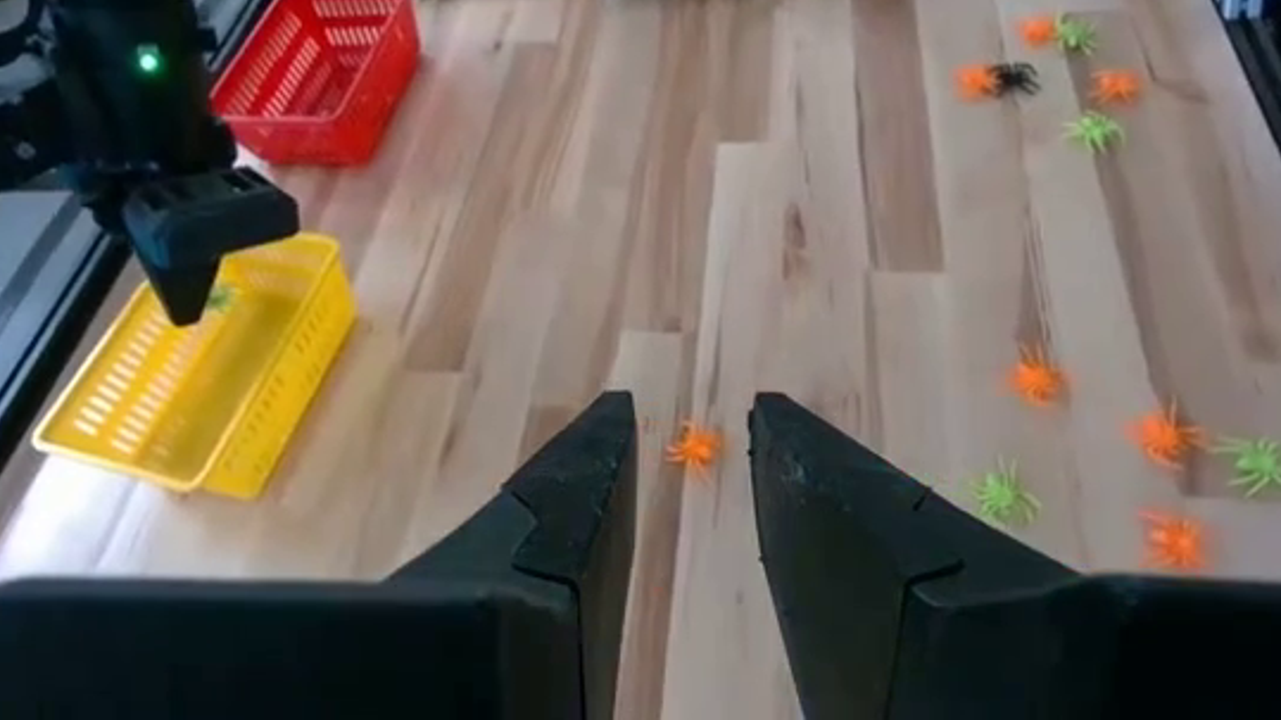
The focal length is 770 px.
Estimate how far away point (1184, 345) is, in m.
0.375
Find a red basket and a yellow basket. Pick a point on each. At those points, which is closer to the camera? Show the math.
Red basket: at (310, 89), depth ≈ 61.6 cm
Yellow basket: at (179, 409), depth ≈ 45.4 cm
Comparison: 45.4 < 61.6
Answer: yellow basket
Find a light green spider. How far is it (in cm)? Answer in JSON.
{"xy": [1008, 504], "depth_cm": 34.8}
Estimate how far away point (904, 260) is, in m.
0.431
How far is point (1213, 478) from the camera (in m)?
0.339
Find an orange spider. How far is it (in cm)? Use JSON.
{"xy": [1177, 533], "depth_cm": 32.9}
